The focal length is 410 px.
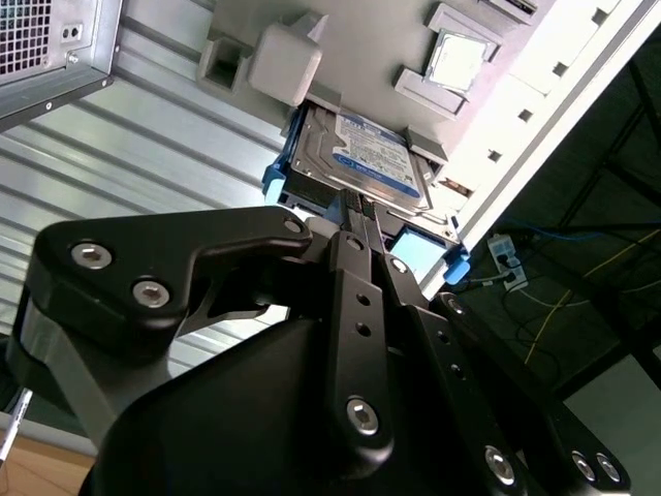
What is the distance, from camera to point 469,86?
30.7 centimetres

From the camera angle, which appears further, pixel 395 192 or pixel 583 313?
pixel 583 313

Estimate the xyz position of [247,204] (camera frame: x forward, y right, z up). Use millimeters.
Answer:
(392, -79, 40)

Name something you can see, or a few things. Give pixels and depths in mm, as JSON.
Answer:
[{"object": "grey holder", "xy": [271, 62], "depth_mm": 186}, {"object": "disk", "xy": [364, 158], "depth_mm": 255}]

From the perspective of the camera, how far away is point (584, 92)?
323mm

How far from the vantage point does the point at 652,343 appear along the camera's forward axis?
1.306 meters

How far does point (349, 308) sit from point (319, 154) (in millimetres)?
154

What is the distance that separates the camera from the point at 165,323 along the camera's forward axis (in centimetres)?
6.8

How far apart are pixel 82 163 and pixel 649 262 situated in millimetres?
1640

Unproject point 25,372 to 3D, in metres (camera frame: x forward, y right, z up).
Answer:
(0.079, -0.059, -0.025)

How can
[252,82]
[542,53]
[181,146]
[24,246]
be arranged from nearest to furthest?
1. [252,82]
2. [542,53]
3. [181,146]
4. [24,246]

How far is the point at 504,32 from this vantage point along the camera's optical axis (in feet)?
0.967

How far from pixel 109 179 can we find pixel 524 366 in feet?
1.285

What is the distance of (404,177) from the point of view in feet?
0.854

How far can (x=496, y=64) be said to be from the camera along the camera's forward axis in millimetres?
306

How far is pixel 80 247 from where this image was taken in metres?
0.072

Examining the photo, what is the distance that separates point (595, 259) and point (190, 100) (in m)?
1.438

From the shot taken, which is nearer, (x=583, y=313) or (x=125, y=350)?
(x=125, y=350)
